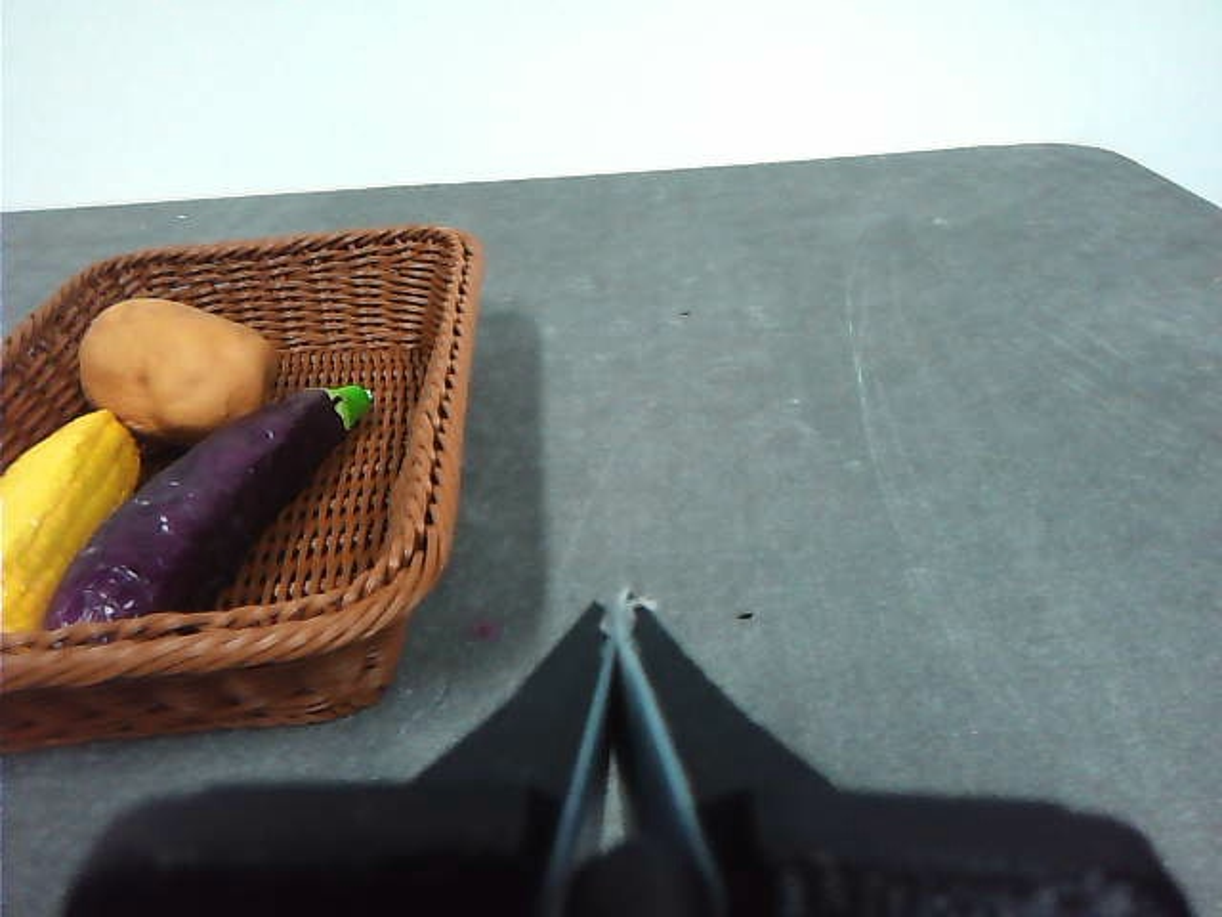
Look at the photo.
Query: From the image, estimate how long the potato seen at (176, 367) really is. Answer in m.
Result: 0.076 m end to end.
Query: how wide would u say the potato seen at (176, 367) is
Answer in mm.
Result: Maybe 54 mm.
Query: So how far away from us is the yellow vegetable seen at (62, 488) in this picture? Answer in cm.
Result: It's 28.9 cm away.
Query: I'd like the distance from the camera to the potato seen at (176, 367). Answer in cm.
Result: It's 33.0 cm away.
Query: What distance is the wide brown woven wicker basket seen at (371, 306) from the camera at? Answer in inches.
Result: About 17.7 in from the camera.
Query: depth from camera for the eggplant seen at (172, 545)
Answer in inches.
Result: The camera is 10.4 in from the eggplant seen at (172, 545).
